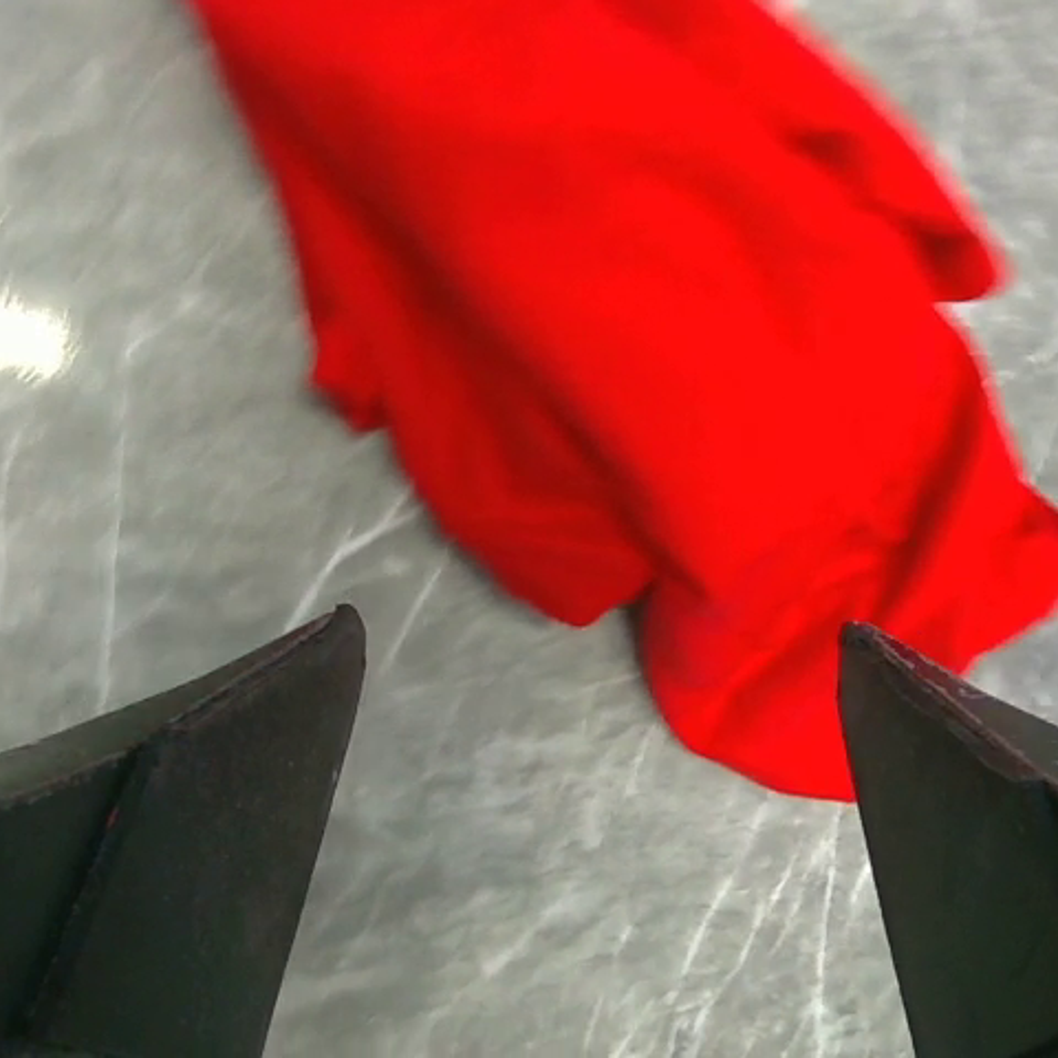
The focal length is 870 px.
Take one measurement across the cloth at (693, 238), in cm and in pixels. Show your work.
True size ≈ 17.0 cm
Opposite edges: (419, 494), (856, 86)
Size in pixels = √((856 - 419)² + (494 - 86)²) = 598 px
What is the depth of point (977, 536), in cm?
32.6
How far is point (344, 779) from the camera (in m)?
0.251
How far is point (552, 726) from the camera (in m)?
0.291
